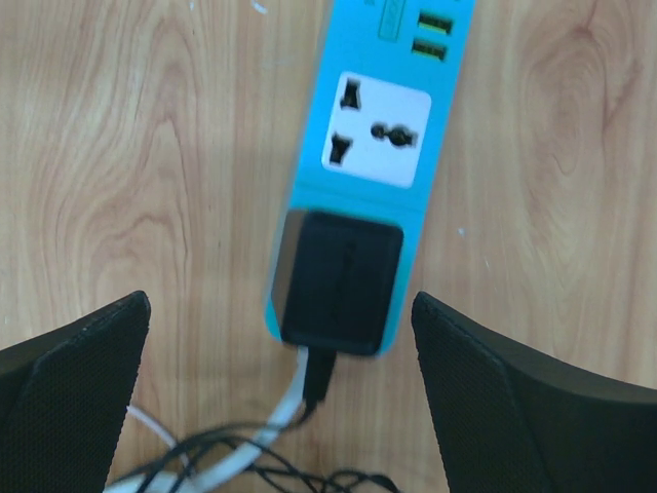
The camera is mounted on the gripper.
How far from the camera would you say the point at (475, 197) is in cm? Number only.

19.6

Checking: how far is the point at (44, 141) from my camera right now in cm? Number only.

16.4

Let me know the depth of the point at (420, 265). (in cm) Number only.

19.5

